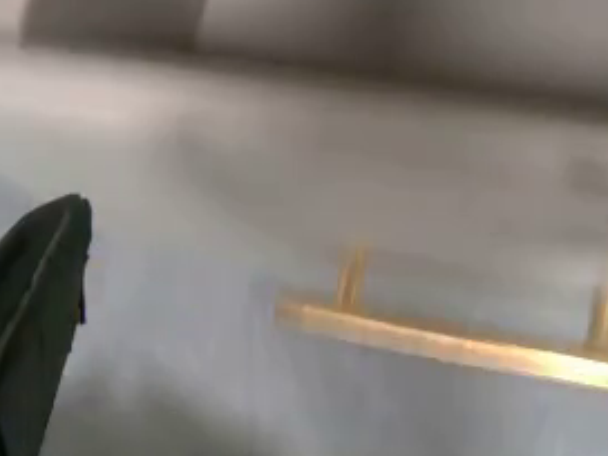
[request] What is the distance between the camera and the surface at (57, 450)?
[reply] Looks like 73 cm.
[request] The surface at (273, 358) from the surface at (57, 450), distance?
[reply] I get 24 cm.
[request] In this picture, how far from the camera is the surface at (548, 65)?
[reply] I'd say 35 cm.
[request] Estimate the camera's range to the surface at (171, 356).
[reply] The surface at (171, 356) sits about 72 cm away.
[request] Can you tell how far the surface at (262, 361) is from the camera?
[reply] Maybe 70 cm.
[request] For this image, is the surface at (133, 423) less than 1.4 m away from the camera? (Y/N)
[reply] Y
